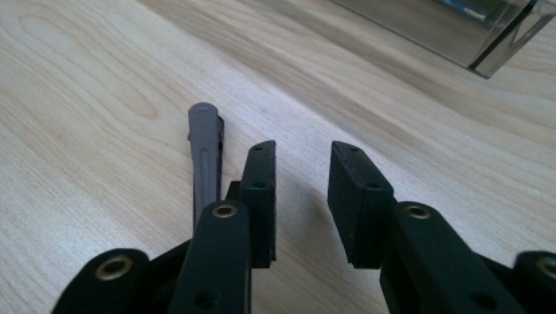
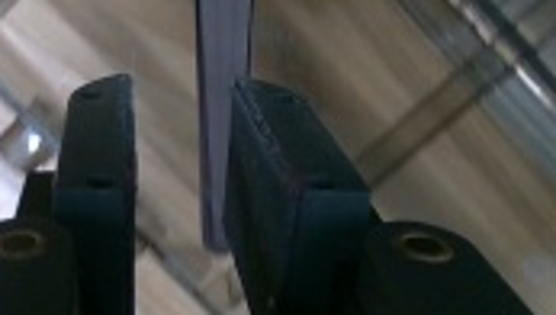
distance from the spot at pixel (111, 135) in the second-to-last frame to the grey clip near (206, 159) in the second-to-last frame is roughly 2 inches
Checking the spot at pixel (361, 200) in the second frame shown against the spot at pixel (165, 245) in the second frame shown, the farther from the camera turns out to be the spot at pixel (165, 245) in the second frame shown.
